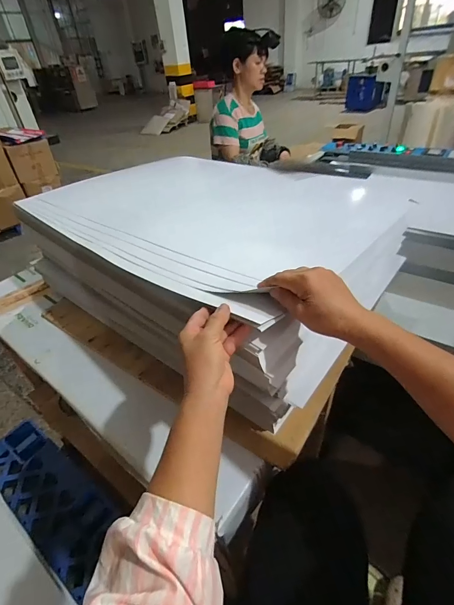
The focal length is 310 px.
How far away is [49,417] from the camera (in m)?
1.13

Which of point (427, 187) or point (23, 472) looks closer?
point (23, 472)

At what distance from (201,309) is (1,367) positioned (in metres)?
1.92

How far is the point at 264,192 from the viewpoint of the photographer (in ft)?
2.94

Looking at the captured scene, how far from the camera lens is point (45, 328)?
2.785ft

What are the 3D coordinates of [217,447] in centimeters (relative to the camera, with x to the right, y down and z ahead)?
(-1.1, 15.9, 34.5)

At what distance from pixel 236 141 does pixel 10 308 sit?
3.861 feet

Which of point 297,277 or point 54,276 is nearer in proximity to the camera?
point 297,277

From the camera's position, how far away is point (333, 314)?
1.137ft

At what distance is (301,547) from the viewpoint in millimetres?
462

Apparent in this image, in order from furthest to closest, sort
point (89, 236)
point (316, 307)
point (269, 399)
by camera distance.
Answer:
1. point (89, 236)
2. point (269, 399)
3. point (316, 307)

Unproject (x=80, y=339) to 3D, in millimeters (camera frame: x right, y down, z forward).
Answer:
(-373, 95, 802)

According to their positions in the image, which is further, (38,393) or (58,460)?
(58,460)

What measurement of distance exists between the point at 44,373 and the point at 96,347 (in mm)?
124

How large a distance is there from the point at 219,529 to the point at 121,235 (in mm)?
574

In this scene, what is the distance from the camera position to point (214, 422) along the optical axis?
0.34 metres

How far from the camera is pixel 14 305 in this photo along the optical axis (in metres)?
0.93

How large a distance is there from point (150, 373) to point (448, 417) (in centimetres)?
54.3

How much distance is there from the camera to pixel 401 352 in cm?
32.0

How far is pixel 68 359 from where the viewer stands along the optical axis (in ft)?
2.47

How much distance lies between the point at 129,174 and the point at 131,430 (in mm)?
735

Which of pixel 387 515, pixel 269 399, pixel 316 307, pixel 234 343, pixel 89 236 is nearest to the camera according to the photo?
pixel 316 307

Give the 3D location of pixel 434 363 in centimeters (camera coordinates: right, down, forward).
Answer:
(20.3, 6.0, 30.8)
